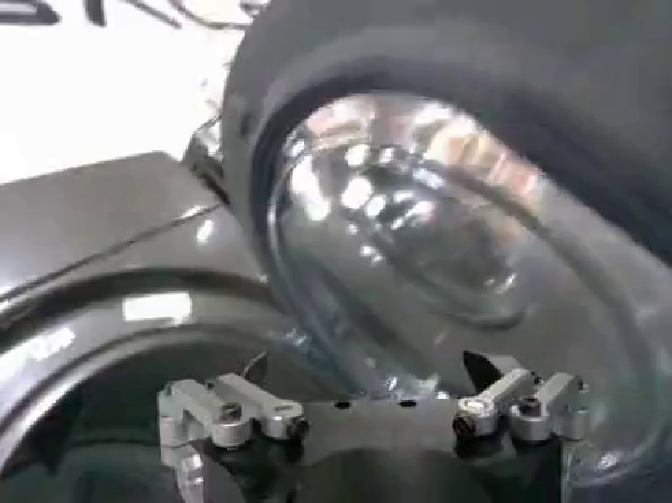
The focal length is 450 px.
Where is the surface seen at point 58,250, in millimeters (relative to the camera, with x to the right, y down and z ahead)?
(-306, -1, 501)

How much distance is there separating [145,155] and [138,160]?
0.064 ft

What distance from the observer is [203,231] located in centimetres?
64.5

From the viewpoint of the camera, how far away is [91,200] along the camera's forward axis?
1.884ft

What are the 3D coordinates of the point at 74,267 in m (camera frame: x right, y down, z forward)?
(-0.287, 0.017, 0.499)

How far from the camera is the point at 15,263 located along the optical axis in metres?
0.466

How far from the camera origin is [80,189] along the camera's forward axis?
0.577 m

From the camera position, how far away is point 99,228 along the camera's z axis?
0.550 meters

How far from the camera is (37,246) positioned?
1.615 ft

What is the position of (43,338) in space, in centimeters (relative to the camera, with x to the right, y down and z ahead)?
(-28.2, 8.4, 43.8)

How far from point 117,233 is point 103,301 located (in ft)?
0.342

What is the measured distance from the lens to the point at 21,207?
1.682 ft

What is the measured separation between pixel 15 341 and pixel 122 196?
0.241 meters

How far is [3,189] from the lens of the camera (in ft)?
1.693

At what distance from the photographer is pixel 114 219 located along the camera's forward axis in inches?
22.55
